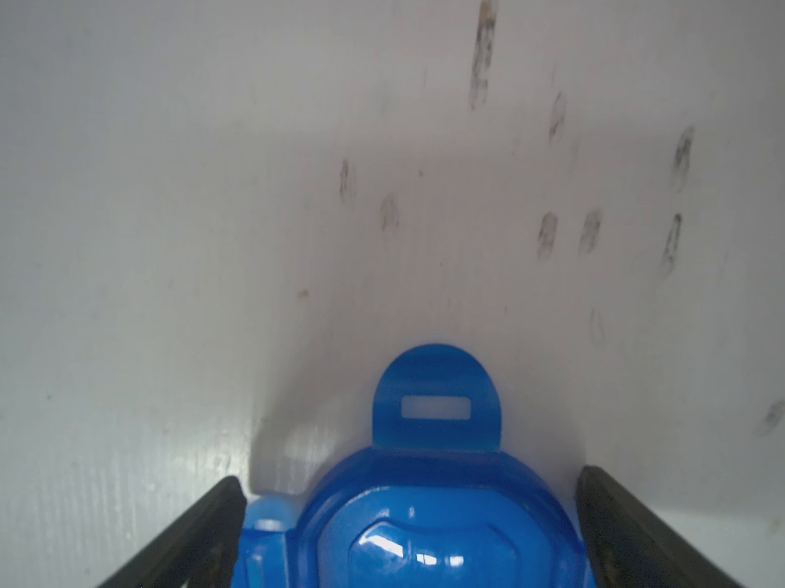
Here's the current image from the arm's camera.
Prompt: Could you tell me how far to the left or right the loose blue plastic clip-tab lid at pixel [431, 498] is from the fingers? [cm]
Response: Right by 1.0 centimetres.

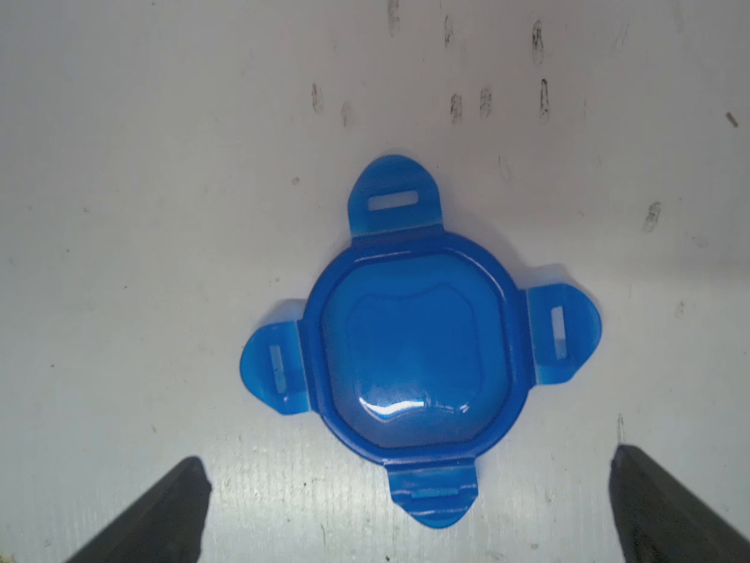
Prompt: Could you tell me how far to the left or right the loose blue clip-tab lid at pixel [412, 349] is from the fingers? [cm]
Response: Right by 0.9 centimetres.

